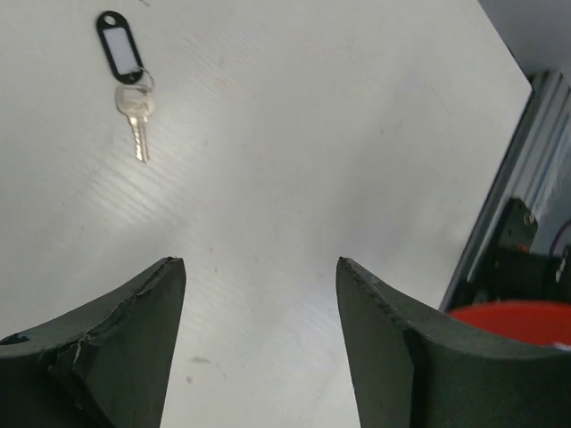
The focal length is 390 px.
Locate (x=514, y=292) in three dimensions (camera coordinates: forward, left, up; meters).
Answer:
(0.465, -0.267, -0.091)

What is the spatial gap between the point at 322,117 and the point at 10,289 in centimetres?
27.3

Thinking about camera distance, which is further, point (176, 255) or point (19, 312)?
point (176, 255)

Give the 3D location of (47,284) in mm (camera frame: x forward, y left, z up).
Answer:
(239, 154, -46)

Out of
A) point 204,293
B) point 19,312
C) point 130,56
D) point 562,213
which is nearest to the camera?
point 19,312

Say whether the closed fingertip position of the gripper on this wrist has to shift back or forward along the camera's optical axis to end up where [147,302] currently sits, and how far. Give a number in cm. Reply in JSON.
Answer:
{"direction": "back", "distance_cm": 4.9}

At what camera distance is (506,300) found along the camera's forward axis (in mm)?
480

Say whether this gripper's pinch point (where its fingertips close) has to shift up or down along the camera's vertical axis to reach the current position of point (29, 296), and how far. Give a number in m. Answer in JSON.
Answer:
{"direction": "down", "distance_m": 0.033}

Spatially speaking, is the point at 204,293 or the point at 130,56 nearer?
the point at 130,56

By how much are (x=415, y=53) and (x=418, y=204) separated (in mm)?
158

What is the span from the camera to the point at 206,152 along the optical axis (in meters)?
0.295

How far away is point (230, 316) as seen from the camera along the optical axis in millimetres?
309

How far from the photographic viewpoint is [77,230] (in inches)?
9.77

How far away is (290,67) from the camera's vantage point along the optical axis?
1.090 feet

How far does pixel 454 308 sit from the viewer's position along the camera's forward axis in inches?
18.32

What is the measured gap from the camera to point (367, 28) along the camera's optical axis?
1.237 feet

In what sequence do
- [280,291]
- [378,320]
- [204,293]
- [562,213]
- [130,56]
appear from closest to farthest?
[378,320] → [130,56] → [204,293] → [280,291] → [562,213]

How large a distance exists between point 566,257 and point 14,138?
50.7 cm

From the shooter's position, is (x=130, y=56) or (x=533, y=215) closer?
(x=130, y=56)

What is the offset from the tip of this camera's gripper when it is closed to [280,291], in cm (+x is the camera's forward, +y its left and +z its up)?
(18.4, -0.6, -4.7)

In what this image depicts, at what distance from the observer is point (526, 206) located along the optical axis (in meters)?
0.533

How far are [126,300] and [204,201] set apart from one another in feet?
0.672

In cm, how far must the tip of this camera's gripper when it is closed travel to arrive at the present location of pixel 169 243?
15.3

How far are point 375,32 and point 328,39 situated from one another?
60mm

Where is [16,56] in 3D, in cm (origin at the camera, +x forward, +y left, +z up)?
(22.7, 16.6, 9.7)

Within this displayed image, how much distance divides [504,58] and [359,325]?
51.6 centimetres

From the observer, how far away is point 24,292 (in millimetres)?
233
